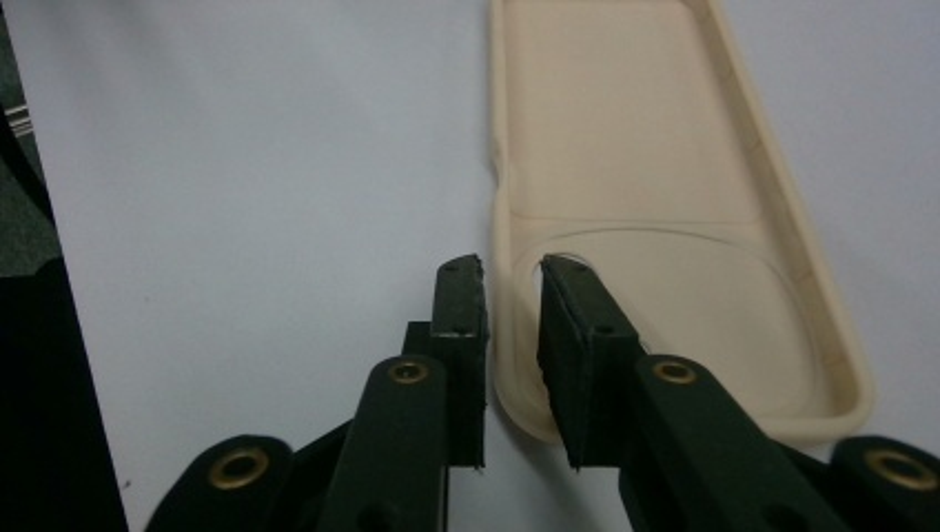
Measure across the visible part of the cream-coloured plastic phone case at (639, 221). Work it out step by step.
True size ~ 8.8 cm
Edge pixels: (495, 221), (808, 221)
Size in pixels = 808 - 495 = 313 px
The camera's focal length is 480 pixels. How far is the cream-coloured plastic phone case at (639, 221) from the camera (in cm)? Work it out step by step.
Distance = focal length * true size / size in pixels = 480 * 8.8 / 313 = 13.5 cm
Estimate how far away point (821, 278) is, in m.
0.126
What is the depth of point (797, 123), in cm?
15.5
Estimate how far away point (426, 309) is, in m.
0.121
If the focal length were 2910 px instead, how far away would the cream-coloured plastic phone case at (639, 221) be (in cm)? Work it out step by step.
Distance = focal length * true size / size in pixels = 2910 * 8.8 / 313 = 81.8 cm
